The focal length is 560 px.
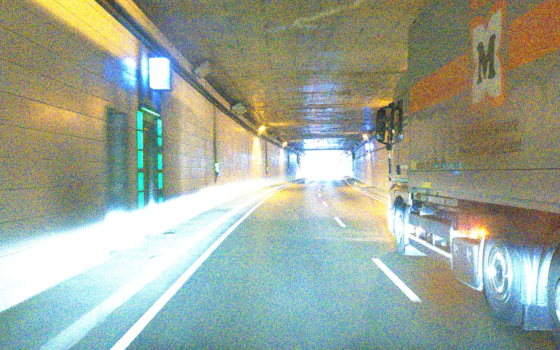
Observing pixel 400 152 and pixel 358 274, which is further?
pixel 400 152

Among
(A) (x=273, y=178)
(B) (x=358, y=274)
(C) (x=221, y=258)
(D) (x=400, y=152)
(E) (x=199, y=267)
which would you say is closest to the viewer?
(B) (x=358, y=274)

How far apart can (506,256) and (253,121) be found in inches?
1207

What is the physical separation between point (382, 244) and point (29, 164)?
760cm

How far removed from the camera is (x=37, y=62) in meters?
6.06

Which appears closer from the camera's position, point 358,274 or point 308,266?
point 358,274

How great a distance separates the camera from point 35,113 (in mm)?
5991

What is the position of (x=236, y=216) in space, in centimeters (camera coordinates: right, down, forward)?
(-142, 129, 1844)

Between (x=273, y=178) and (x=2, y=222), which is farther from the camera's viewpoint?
(x=273, y=178)

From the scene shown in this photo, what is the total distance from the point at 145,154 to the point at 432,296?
6.10 metres

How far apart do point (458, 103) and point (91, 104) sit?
195 inches

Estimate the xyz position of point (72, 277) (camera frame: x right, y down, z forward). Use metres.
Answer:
(-2.56, 1.20, 6.97)

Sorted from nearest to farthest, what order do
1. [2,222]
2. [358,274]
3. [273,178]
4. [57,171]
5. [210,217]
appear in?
[2,222] < [57,171] < [358,274] < [210,217] < [273,178]

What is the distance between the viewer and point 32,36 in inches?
235

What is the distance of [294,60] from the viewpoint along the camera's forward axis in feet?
54.0

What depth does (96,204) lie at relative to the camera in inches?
310

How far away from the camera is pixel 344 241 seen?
1194 cm

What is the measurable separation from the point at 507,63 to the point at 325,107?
79.6 feet

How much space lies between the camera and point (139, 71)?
10305 mm

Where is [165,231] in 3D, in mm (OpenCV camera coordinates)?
(-2515, 1173, 12333)

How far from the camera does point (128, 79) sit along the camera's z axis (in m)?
9.56

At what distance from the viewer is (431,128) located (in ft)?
27.2

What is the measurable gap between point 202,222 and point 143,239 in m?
3.95
